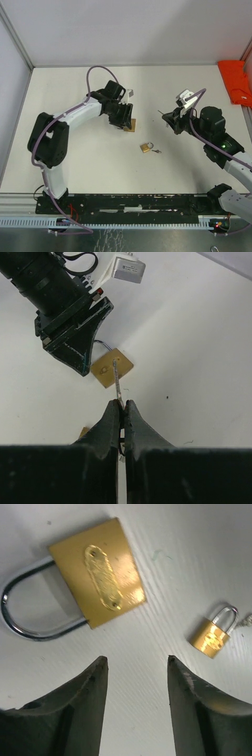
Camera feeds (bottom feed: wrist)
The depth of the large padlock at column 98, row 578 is 15.6 cm.
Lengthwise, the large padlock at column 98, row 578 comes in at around 10.2 cm.
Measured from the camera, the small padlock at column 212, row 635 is 23.3 cm away.
